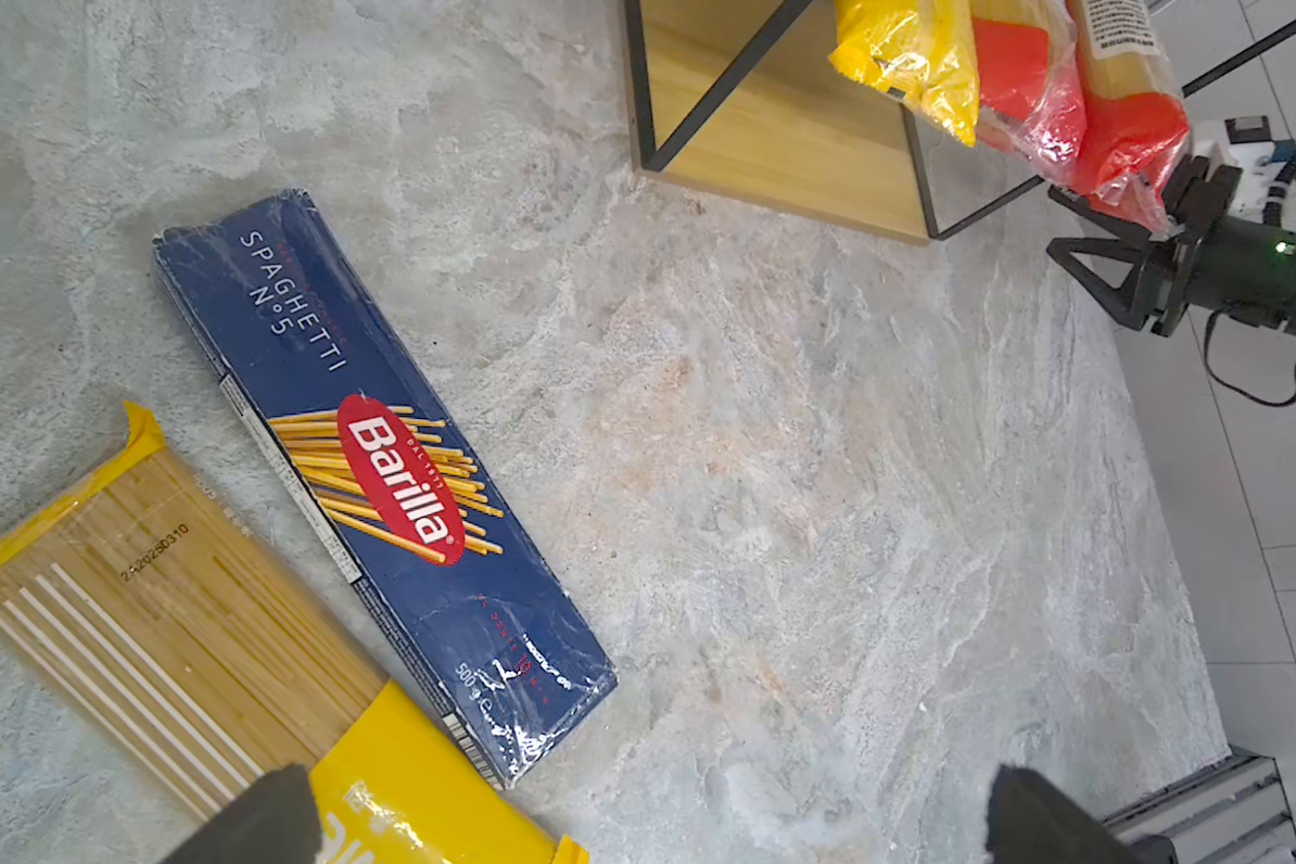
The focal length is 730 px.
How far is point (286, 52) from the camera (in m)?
0.390
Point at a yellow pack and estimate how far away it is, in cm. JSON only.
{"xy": [906, 36], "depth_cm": 34.1}
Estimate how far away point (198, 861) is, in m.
0.071
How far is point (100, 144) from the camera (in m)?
0.332
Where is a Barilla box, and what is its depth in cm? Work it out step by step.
Position in the image: (364, 443)
Edge pixels: (219, 220), (557, 741)
Apparent size = √((557 - 219)² + (741 - 220)²) = 621 px
Actual size ≈ 26.5 cm
Distance = focal length × actual size / apparent size = 730 × 26.5 / 621 = 31.2 cm
